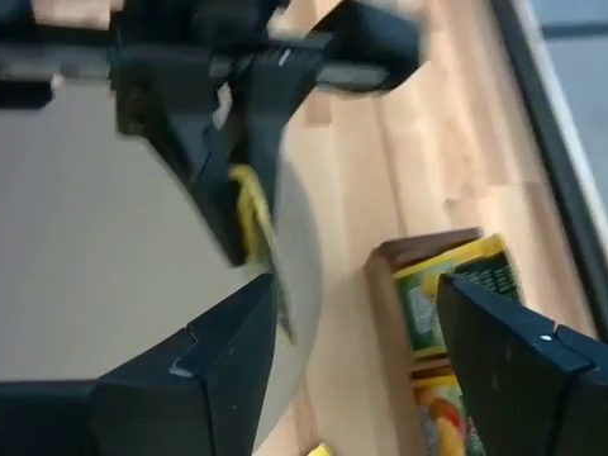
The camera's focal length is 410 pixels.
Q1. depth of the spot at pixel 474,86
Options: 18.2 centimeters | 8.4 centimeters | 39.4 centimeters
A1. 39.4 centimeters

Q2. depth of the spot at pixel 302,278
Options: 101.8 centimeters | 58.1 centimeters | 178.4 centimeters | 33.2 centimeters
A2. 33.2 centimeters

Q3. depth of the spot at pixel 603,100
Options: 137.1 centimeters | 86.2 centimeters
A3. 137.1 centimeters

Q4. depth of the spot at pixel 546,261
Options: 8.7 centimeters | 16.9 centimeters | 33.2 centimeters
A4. 33.2 centimeters

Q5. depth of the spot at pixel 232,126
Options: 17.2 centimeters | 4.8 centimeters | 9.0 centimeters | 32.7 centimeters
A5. 17.2 centimeters

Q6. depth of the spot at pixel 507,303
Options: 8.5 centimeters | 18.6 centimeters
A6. 8.5 centimeters

